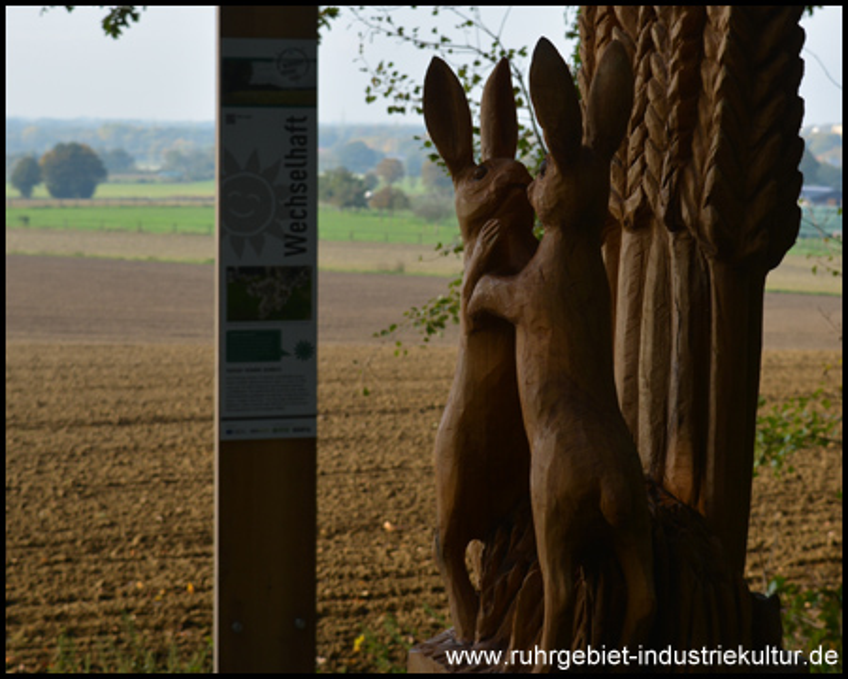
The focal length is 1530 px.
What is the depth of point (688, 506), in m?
2.766
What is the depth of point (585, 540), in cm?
248.0
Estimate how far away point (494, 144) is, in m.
2.687
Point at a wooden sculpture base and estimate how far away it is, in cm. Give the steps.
Position in the image: (602, 595)
Endpoints: (409, 655), (775, 598)
Size in the image = √((775 − 409)² + (655 − 598)²) = 370 px
Physical size ≈ 63.2 cm
Depth = focal length × physical size ÷ size in the image = 1530 × 63.2 ÷ 370 = 261.3 cm
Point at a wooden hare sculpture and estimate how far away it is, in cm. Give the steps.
Position in the image: (571, 349)
Endpoints: (543, 38), (571, 644)
Size in the image = √((571 − 543)² + (644 − 38)²) = 607 px
Physical size ≈ 98.1 cm
Depth = focal length × physical size ÷ size in the image = 1530 × 98.1 ÷ 607 = 247.3 cm
